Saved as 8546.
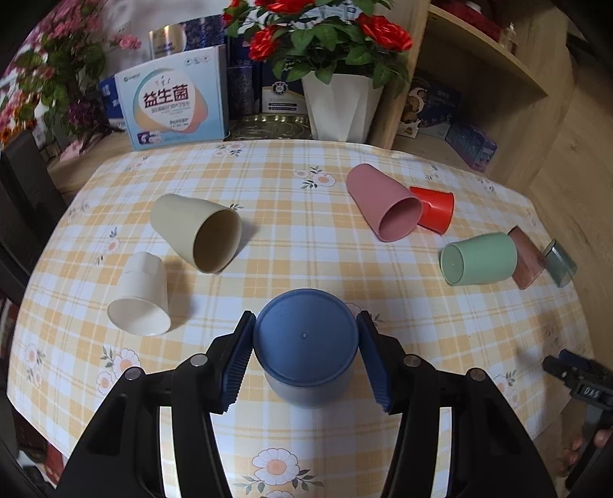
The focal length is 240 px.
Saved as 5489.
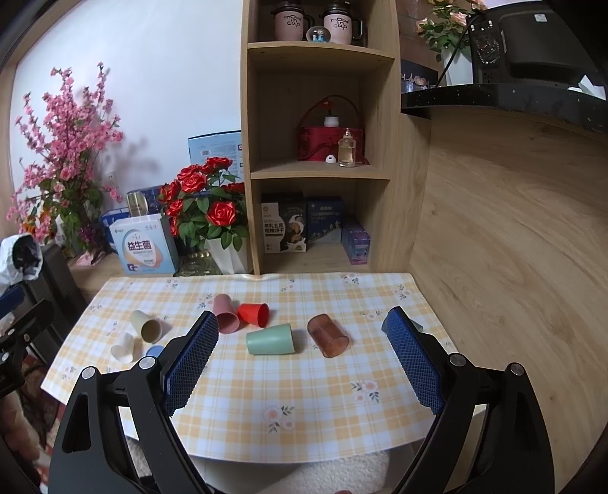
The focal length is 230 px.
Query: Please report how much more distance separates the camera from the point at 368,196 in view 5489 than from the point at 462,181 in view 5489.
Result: Roughly 36.7 cm farther from the camera.
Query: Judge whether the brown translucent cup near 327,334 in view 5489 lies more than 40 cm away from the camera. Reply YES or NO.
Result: YES
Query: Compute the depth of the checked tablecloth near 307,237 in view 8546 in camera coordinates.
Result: Around 29.0 cm.
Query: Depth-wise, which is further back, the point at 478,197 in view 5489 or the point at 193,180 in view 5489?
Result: The point at 193,180 in view 5489, I'd say.
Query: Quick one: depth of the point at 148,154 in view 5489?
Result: I'd estimate 86.2 cm.
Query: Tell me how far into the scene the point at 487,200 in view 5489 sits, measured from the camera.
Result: 38.9 cm or so.
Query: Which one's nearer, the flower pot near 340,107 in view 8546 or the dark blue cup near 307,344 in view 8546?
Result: The dark blue cup, by the look of it.
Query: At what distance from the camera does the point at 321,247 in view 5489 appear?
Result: 102.4 cm, roughly.
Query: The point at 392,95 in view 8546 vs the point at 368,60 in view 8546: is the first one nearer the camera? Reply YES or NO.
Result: NO
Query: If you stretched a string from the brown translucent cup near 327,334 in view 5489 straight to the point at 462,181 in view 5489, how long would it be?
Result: roughly 50.1 cm
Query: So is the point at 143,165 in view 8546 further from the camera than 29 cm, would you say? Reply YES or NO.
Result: YES
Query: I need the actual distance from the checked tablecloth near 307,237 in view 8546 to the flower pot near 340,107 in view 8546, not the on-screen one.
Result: About 27.3 cm apart.
